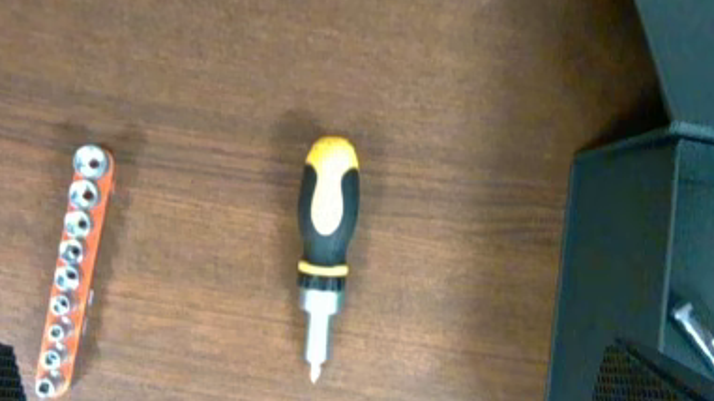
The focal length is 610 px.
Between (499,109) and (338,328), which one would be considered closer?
(338,328)

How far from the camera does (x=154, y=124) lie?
309mm

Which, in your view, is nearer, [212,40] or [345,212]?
[345,212]

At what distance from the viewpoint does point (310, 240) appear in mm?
295

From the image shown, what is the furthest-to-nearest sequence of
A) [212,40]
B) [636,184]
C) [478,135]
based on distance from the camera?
[478,135] → [212,40] → [636,184]

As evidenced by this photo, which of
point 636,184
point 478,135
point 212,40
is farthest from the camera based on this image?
point 478,135

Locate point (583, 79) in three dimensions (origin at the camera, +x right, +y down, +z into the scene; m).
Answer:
(0.127, -0.069, 0.350)

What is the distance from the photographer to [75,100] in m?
0.30

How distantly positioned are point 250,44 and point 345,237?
0.381 feet

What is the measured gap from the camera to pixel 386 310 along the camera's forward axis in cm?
32.3

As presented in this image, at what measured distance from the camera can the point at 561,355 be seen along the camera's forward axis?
0.33m

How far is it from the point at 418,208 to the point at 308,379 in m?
0.10

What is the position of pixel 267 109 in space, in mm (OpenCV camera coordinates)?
(-48, -48, 319)

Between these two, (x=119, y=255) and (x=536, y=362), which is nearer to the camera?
(x=119, y=255)

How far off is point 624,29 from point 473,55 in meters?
0.09

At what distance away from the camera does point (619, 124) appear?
1.152ft

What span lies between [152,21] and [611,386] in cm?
28.9

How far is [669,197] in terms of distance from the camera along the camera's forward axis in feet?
0.87

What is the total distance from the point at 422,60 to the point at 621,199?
12.3cm

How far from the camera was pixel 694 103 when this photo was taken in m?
0.27

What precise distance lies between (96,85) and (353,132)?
137 mm

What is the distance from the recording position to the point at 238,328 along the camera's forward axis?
31.0cm

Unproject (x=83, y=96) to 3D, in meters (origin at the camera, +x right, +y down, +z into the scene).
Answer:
(-0.143, -0.054, 0.304)
